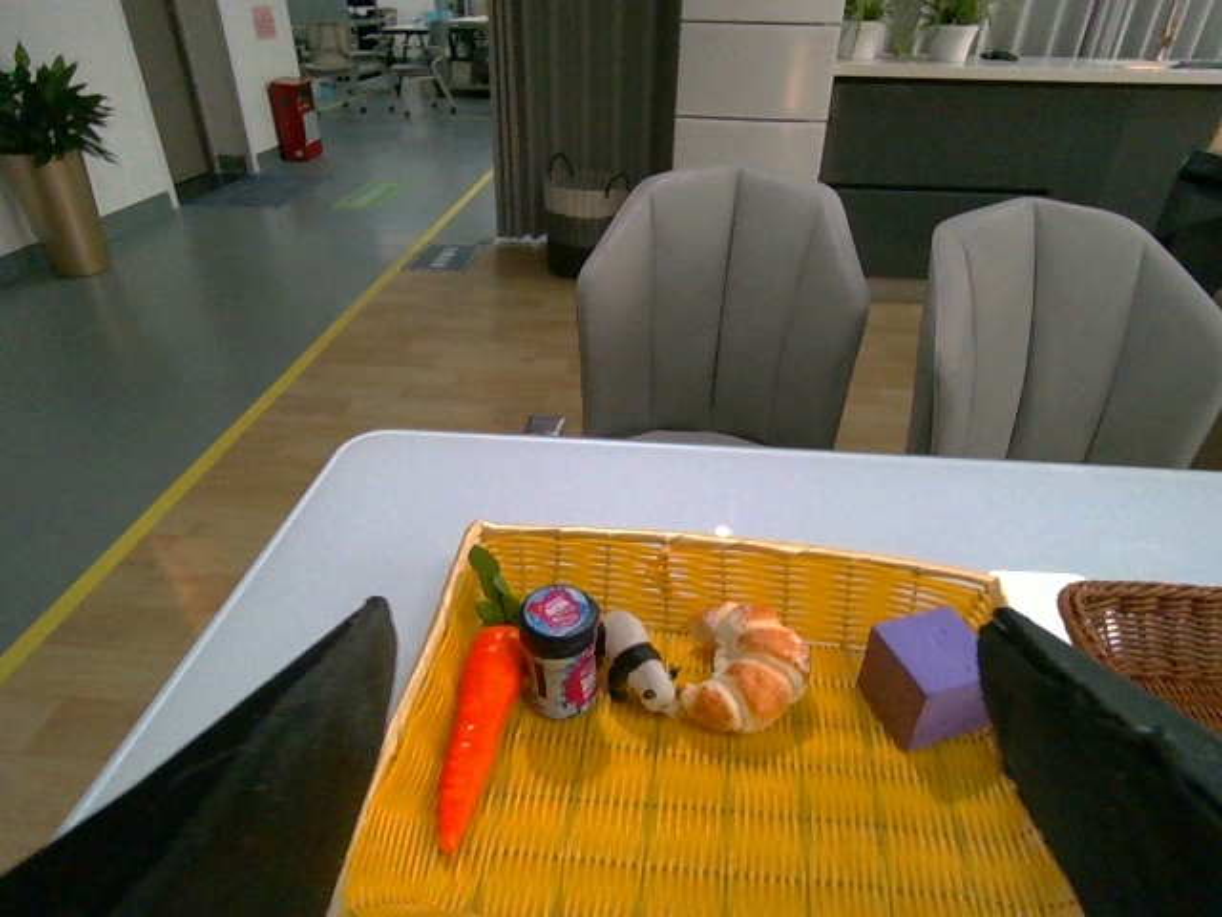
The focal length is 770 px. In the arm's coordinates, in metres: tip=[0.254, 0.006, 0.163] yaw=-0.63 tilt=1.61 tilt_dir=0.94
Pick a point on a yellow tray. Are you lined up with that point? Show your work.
Yellow tray: at (764, 841)
Where the gripper would land if it went straight down: below the picture
Error right in the picture ≈ 0.088 m
Error up in the picture ≈ 0.202 m
Picture right, in the arm's axes = (cos(yaw), sin(yaw)) = (cos(-0.63), sin(-0.63)) = (0.808, -0.589)
Picture up, in the arm's axes = (-sin(yaw), cos(yaw)) = (0.589, 0.808)
Move = error right × picture right + error up × picture up = 0.088 × (0.808, -0.589) + 0.202 × (0.589, 0.808) = (0.190, 0.111) m
New position = tip + move = (0.254, 0.006) + (0.190, 0.111) = (0.444, 0.117) m
Length of the move = √(0.190² + 0.111²) = 0.220 m
Lined up (within 0.02 m)? 0.220 ≥ 0.02, so no
